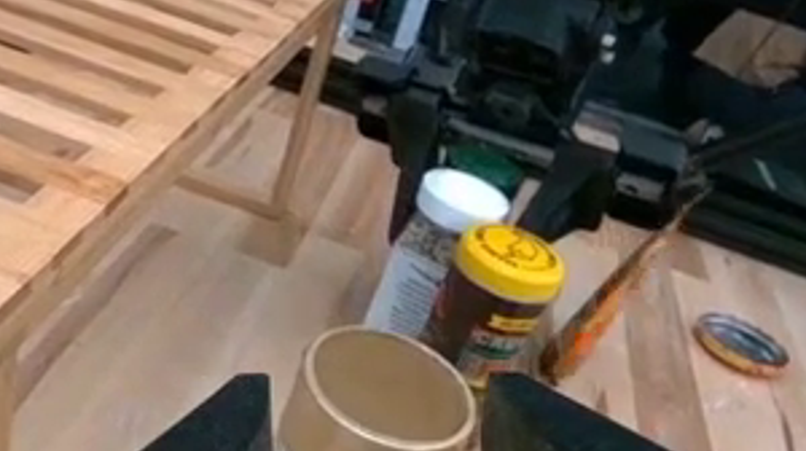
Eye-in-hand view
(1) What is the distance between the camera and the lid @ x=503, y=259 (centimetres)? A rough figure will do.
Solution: I'd estimate 39 centimetres.
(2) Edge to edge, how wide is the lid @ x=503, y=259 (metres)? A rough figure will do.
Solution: That'd be about 0.05 metres.
